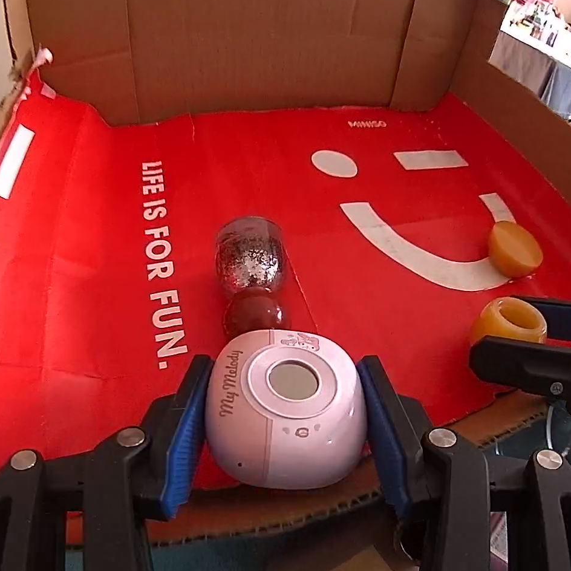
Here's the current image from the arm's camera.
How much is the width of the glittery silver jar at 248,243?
29 millimetres.
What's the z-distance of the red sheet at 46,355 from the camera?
120 millimetres.
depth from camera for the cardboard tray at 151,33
204 millimetres.
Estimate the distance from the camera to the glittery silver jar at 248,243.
151 millimetres.
